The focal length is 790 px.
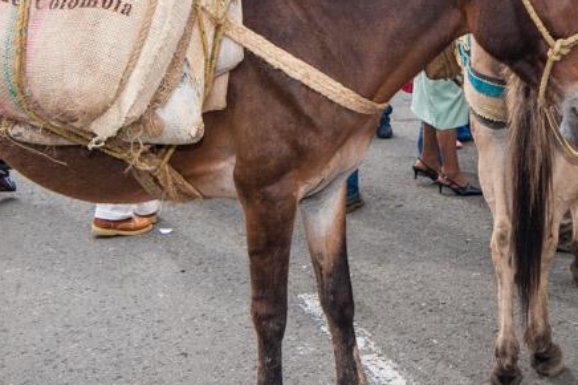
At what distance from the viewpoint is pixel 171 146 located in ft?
8.87

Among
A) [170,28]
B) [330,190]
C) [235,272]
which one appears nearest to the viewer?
[170,28]

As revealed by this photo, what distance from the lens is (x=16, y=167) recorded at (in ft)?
9.94

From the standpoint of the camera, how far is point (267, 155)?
2.60m

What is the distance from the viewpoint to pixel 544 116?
118 inches

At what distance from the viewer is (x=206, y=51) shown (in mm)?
2529

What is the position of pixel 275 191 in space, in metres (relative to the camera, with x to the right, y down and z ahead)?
(-0.05, 0.00, 2.64)

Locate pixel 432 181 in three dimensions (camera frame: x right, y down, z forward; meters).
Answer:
(1.12, -0.09, 6.13)

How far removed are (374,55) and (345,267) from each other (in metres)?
0.84

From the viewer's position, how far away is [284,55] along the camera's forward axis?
2547 millimetres

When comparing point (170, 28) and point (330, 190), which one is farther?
point (330, 190)

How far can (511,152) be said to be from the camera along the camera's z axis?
3.20 meters

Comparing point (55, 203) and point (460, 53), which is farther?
point (55, 203)

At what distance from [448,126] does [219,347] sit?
264 centimetres

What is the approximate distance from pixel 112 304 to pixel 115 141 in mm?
1781

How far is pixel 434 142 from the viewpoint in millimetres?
6158

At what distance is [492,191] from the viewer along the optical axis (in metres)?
3.44

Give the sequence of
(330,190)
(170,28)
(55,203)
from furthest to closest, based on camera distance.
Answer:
(55,203) > (330,190) > (170,28)

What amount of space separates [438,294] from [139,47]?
92.2 inches

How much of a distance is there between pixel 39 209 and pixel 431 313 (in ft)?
10.7

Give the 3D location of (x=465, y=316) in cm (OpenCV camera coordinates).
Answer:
(86, 60, 391)

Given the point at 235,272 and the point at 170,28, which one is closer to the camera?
the point at 170,28

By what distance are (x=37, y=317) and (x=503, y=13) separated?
9.42ft
